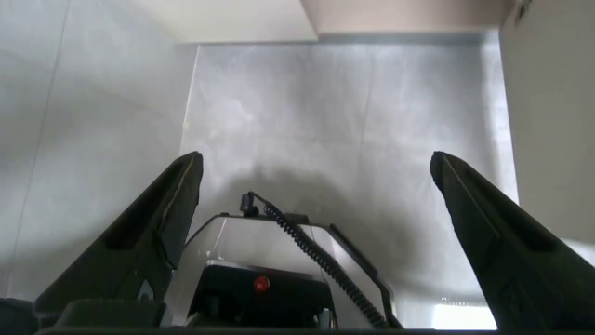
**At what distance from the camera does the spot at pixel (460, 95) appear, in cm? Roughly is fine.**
73 centimetres.

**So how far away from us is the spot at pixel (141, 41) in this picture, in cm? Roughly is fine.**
78 centimetres.

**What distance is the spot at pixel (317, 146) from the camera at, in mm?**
828 millimetres.

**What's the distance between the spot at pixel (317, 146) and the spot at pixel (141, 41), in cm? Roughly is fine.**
53 centimetres.

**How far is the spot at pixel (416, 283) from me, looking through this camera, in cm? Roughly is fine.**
72 centimetres.

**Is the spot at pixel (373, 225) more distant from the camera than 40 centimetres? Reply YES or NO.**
YES.

